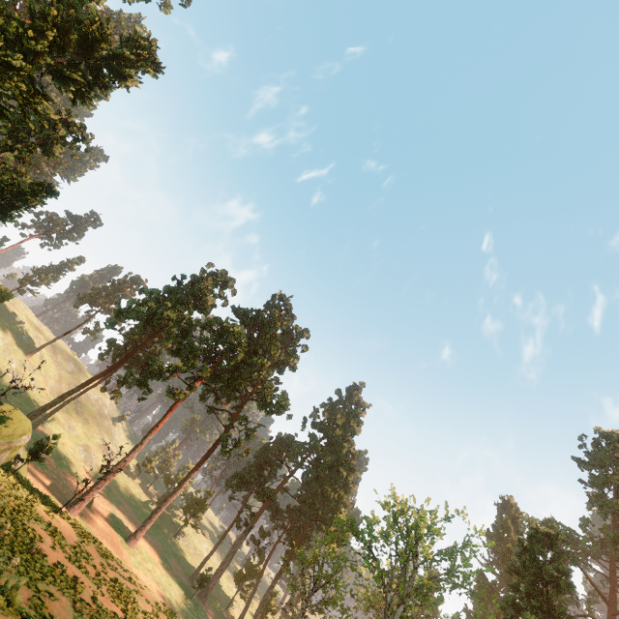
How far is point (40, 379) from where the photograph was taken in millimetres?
54562

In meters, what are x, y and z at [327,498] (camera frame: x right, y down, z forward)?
(2.85, 30.13, 49.31)

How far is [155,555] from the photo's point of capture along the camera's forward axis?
127ft

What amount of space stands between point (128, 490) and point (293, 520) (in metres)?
28.8

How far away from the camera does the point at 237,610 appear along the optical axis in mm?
50812

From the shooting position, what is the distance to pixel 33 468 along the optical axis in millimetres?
31438

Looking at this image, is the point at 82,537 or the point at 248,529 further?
the point at 248,529

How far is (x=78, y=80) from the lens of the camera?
92.9 feet

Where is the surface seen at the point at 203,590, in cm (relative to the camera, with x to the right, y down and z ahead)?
(-1459, 3870, 4262)

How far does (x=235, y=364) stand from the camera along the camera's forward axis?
140 ft

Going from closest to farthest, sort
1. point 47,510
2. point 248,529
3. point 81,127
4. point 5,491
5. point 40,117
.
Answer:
point 5,491
point 47,510
point 40,117
point 81,127
point 248,529

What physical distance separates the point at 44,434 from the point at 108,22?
162ft

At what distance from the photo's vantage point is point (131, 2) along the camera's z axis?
126 ft

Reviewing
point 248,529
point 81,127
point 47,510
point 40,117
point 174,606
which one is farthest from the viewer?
point 248,529

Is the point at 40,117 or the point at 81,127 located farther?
the point at 81,127

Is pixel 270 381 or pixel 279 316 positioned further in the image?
pixel 279 316

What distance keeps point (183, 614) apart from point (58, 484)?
19323 mm

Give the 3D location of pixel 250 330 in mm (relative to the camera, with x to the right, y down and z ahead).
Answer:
(-8839, 3141, 46750)

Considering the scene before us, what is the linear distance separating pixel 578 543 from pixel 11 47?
296 feet

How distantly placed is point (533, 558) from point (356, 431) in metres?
30.5

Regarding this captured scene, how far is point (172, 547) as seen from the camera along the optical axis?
48.8 metres

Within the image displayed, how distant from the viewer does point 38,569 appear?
14531 mm

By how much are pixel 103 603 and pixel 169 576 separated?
86.3ft
